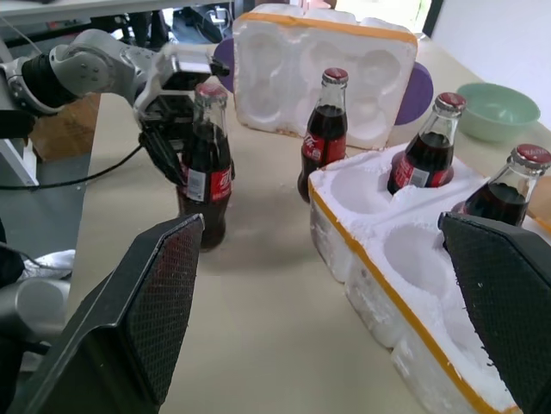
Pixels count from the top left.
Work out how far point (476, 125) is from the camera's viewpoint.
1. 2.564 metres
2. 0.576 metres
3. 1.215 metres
2.
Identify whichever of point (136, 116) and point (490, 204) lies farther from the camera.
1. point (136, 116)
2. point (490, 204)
1.
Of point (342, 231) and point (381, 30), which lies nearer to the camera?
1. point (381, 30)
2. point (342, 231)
2.
